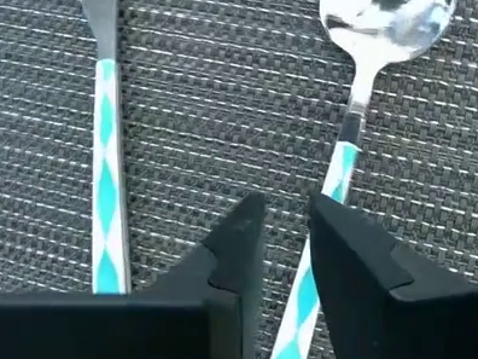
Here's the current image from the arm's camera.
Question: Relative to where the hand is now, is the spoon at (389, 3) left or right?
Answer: I'd say right.

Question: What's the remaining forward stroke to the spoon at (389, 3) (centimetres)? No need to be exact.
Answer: 5 cm.

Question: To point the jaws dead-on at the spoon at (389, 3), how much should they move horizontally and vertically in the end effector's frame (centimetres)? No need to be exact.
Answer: It's 4 cm right and 5 cm up in the gripper's frame.

